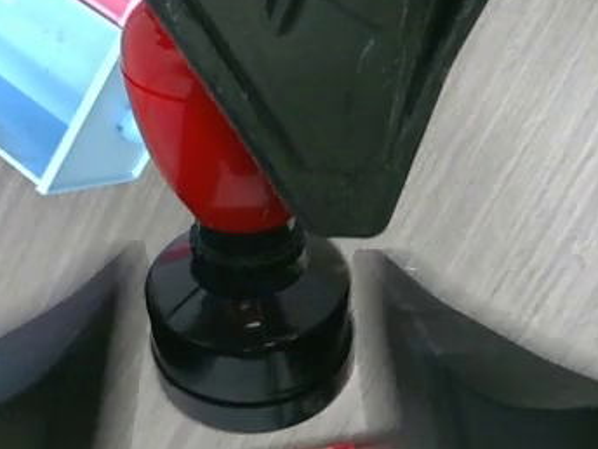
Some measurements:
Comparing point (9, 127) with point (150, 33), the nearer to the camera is point (150, 33).
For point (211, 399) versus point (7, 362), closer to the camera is point (7, 362).
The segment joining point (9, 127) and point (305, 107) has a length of 0.259 m.
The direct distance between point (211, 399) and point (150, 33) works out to 0.066 m.
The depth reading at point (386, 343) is 0.115 m.
